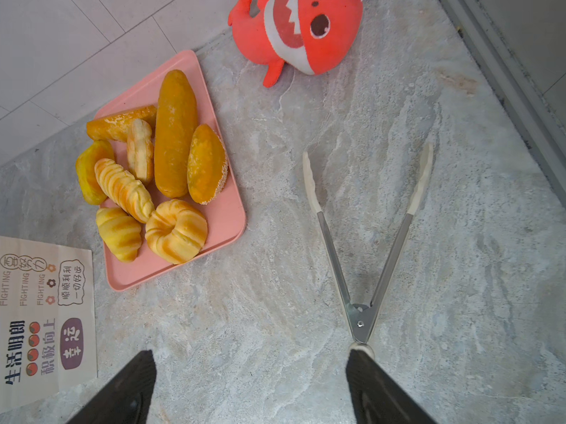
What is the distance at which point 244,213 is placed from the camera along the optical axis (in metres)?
0.34

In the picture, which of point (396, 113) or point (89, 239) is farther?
point (89, 239)

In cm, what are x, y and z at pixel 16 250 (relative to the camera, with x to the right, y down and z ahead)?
(-41.1, 5.4, 30.9)

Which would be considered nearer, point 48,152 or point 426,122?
point 426,122

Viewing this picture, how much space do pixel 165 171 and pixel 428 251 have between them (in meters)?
0.36

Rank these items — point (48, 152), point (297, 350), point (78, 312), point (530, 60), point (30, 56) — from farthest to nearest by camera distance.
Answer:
1. point (48, 152)
2. point (30, 56)
3. point (78, 312)
4. point (530, 60)
5. point (297, 350)

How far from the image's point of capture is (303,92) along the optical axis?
391 millimetres

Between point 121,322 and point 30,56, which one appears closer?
point 121,322

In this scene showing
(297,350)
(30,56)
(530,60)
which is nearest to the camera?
(297,350)

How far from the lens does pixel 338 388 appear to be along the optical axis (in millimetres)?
275

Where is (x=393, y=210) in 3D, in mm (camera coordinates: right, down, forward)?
(132, 0, 318)

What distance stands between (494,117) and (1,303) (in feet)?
2.19

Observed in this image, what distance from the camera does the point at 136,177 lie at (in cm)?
36.7

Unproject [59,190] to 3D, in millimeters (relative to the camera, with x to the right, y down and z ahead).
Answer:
(-496, -46, 466)

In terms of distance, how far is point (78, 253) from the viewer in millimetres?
390

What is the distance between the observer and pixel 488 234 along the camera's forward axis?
0.959ft

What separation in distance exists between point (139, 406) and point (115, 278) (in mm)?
389

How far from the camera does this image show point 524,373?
0.25 meters

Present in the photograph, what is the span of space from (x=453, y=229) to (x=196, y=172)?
12.75 inches

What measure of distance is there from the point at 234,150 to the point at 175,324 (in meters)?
0.27

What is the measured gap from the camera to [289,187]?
35.4 cm

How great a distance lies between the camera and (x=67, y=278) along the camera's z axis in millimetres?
360
